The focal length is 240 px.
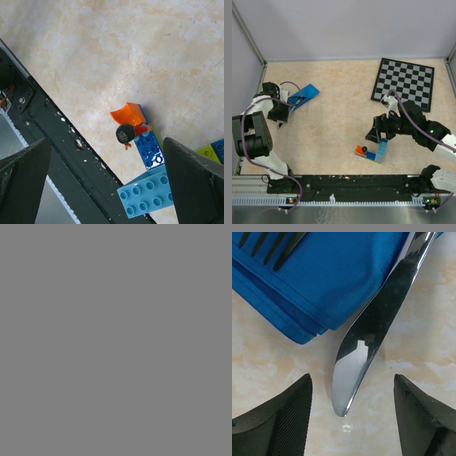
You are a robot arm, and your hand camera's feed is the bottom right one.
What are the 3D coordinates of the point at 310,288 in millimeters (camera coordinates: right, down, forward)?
(-16, -26, 114)

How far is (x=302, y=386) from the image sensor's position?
122 mm

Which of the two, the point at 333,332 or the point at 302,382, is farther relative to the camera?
the point at 333,332

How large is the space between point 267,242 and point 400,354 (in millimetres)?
102

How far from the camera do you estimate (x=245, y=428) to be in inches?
2.72

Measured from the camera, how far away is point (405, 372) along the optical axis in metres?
0.17

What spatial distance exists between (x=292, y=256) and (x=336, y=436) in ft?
0.54

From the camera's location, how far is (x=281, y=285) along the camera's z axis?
0.375 feet

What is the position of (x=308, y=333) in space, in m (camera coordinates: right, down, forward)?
(-0.018, -0.005, 0.122)

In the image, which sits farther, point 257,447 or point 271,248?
point 271,248

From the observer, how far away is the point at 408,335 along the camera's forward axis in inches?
5.88

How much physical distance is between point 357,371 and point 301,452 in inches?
2.24

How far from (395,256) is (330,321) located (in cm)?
4.4

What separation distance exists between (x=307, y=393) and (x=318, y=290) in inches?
2.17

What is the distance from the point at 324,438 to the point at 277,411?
0.14 metres

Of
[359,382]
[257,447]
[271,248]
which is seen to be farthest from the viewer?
[359,382]

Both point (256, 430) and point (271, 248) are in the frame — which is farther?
point (271, 248)

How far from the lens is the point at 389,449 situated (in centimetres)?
21.5

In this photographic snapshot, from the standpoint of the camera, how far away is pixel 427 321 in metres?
0.14

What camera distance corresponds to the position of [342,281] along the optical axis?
11.4 centimetres

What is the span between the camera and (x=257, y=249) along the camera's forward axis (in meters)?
0.11

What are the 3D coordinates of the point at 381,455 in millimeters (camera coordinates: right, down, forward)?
(36, 107, 222)

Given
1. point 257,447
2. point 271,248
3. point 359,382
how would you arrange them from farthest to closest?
point 359,382
point 271,248
point 257,447
